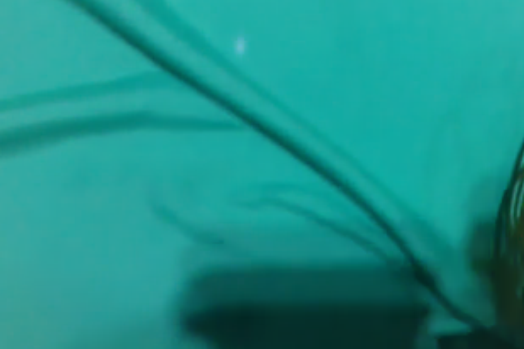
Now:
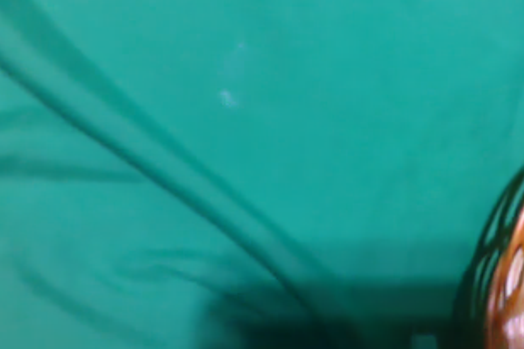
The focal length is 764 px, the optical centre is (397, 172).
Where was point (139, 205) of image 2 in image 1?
[244, 148]
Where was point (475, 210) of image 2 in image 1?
[510, 140]
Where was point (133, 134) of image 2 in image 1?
[236, 90]
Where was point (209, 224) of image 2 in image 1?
[299, 160]
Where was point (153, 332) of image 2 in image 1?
[261, 249]
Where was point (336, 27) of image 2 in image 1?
out of view
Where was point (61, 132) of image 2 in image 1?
[179, 91]
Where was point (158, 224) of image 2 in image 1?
[259, 162]
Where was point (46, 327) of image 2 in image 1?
[178, 248]
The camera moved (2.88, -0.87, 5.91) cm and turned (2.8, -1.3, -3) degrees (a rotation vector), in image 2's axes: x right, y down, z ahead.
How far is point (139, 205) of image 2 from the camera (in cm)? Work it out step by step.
Same point in image 1: (244, 148)
Lens distortion: small
Corrected for the turn = (244, 148) rotated by (-2.8, 1.3, 3) degrees = (263, 178)
Disparity in x = 263 - 139 = 124 px
Pixels from centre = 263 - 397 = -134 px
Depth = (focal length * move right - pixels from centre * move ahead) / disparity = (764 * 2.88 - (-134) * 5.91) / 124 = (2200.32 - (-791.94)) / 124 = 2992.26 / 124 = 24.1 cm
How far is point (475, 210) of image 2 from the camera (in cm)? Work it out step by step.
Same point in image 1: (510, 140)
Lens distortion: small
Corrected for the turn = (510, 140) rotated by (-2.8, 1.3, 3) degrees = (528, 184)
Disparity in x = 528 - 475 = 53 px
Pixels from centre = 528 - 397 = 131 px
Depth = (focal length * move right - pixels from centre * move ahead) / disparity = (764 * 2.88 - 131 * 5.91) / 53 = (2200.32 - 774.21) / 53 = 1426.11 / 53 = 26.9 cm
